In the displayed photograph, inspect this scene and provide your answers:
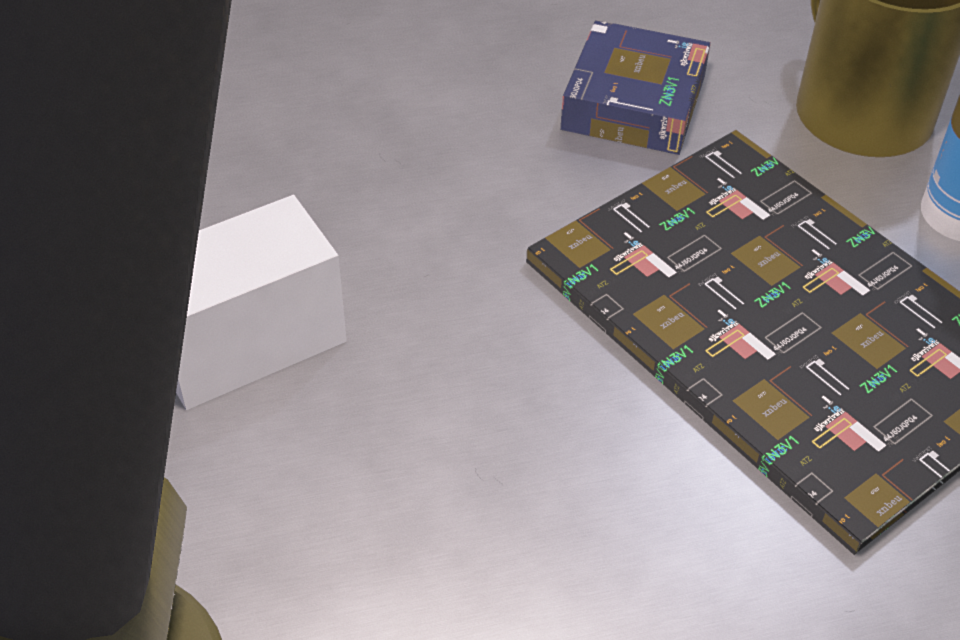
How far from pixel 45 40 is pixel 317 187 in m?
0.534

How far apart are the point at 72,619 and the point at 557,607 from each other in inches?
9.64

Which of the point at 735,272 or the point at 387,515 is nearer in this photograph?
the point at 387,515

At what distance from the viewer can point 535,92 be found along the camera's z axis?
33.87 inches

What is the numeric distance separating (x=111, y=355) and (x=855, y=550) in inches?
16.04

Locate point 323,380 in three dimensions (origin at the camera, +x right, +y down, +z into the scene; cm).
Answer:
(-8.2, 3.2, 70.0)

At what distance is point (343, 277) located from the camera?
0.749 metres

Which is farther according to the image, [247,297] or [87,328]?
[247,297]

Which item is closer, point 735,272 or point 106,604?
point 106,604

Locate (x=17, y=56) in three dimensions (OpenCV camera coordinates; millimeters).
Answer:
(-93, -53, 267)

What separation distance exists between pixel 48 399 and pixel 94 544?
7.8cm

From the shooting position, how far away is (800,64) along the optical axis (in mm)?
883

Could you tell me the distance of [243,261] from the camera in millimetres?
664

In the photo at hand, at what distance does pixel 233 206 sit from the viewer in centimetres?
78.6

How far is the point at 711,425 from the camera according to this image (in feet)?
2.236

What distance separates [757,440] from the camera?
663 mm

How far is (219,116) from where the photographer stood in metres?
0.840
